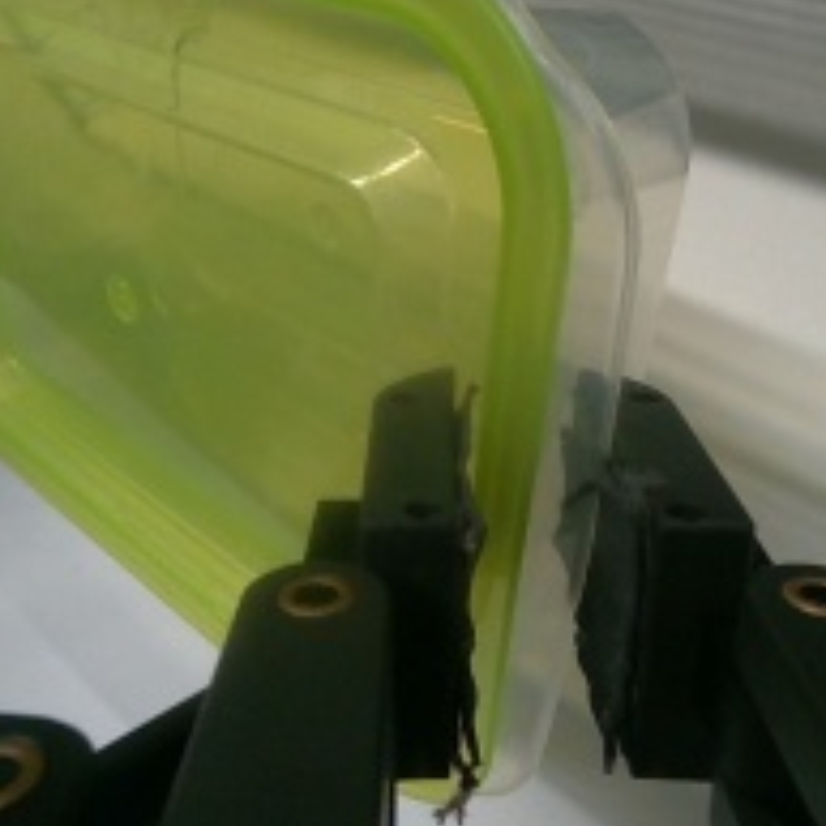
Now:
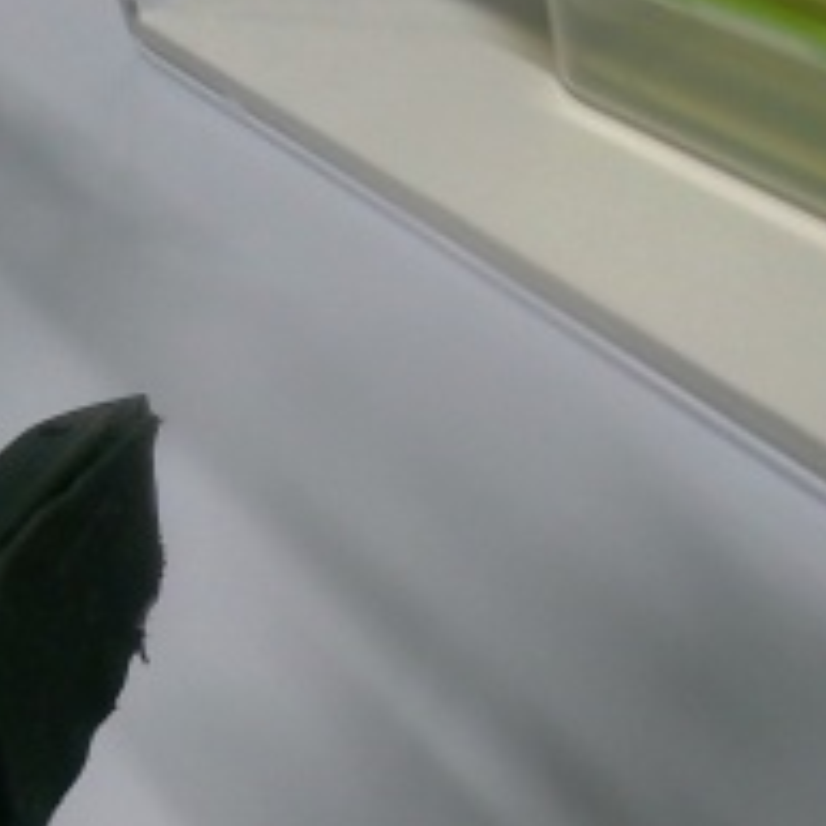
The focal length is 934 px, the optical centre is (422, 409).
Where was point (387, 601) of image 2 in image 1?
hidden
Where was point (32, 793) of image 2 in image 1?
on the gripper
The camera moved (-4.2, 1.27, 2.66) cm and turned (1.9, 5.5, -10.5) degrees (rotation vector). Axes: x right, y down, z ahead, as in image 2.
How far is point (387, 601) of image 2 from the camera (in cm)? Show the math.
Match in image 1: hidden, so can't triangulate
Depth ≈ 18.6 cm
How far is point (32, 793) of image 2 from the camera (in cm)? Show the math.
Match in image 1: it moves with the camera, so can't triangulate
Depth ≈ 6.7 cm
